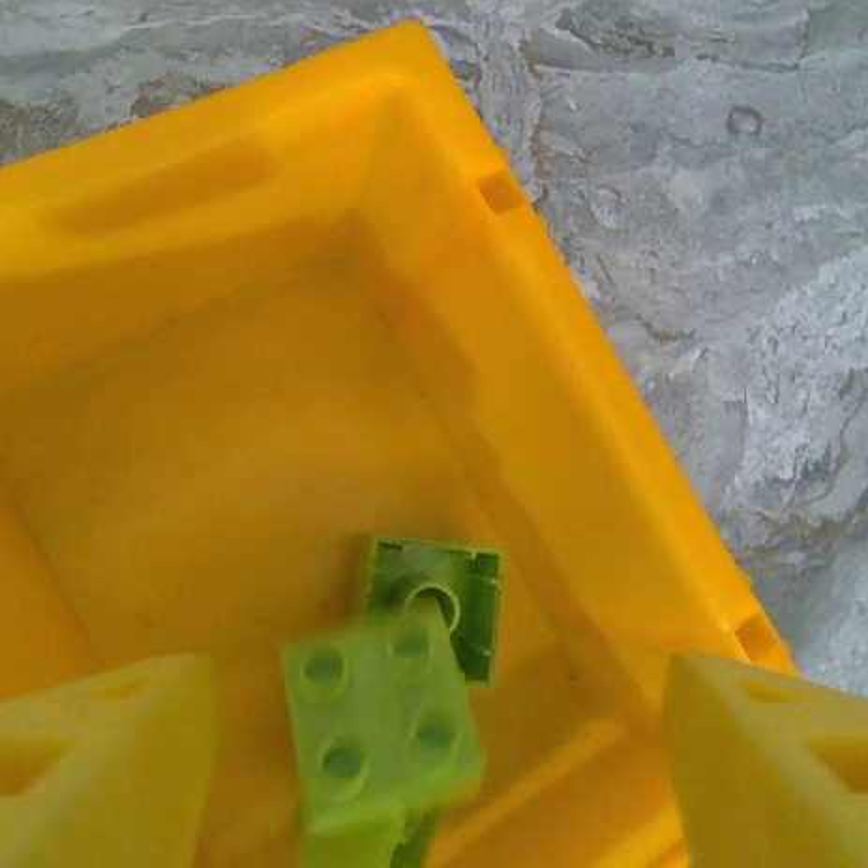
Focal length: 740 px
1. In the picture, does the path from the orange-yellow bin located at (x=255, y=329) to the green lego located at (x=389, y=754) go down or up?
down
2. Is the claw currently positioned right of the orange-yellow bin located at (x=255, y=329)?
yes
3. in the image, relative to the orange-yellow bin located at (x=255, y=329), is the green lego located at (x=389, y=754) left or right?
right
